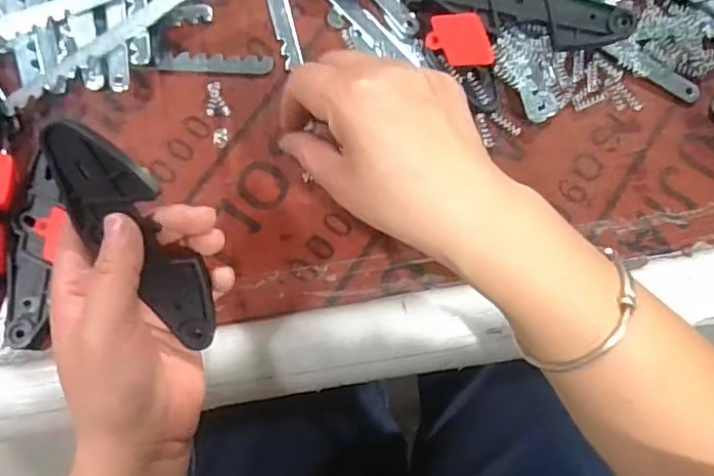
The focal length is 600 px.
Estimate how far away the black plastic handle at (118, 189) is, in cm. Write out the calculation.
Opposite edges: (59, 119), (202, 351)
Real size: about 13.1 cm
Apparent size = sqrt((202 - 59)^2 + (351 - 119)^2) = 273 px
Depth = focal length * real size / apparent size = 600 * 13.1 / 273 = 28.8 cm
